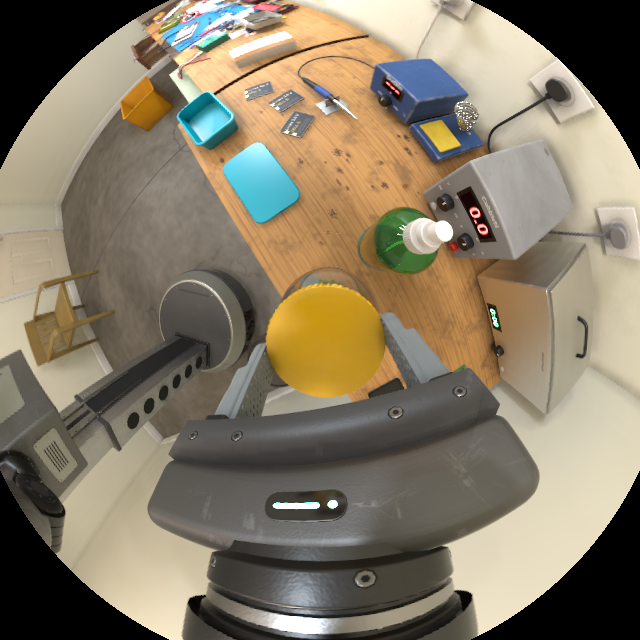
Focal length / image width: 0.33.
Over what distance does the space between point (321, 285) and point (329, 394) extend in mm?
79

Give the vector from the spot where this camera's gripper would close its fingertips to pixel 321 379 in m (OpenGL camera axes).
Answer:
(-0.003, -0.027, 0.004)

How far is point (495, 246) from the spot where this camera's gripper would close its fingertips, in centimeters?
25.2

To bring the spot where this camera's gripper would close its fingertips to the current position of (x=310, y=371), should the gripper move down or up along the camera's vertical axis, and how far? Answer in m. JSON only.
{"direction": "down", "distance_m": 0.021}

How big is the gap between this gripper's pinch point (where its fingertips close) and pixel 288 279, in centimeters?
22.4

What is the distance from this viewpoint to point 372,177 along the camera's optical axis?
0.981 feet

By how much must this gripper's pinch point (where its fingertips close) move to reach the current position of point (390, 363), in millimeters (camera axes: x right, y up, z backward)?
(130, -68, -232)

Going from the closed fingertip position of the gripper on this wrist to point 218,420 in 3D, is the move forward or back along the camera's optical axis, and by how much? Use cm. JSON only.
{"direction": "back", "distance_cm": 8.4}

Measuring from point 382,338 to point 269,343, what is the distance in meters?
0.077

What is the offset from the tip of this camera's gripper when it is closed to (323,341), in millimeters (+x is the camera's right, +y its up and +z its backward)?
(-2, 1, 11)

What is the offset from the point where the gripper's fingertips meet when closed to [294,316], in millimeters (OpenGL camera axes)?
(-20, 17, 15)

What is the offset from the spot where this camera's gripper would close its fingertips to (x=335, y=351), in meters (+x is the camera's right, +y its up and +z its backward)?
(0.006, -0.006, 0.010)

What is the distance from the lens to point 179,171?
93.1cm

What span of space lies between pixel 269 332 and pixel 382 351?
0.078 m

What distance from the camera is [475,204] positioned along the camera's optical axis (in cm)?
18.8

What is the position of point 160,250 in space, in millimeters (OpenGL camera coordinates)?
(-1047, 456, -1073)

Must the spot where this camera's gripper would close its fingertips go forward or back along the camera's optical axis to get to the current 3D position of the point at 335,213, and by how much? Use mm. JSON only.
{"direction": "forward", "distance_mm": 168}

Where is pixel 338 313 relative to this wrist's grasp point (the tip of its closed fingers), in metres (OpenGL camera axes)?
(0.008, 0.019, 0.017)

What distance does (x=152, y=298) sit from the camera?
3.808 ft

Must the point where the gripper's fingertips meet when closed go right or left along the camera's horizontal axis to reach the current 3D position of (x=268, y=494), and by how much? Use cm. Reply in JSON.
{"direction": "left", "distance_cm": 1.6}
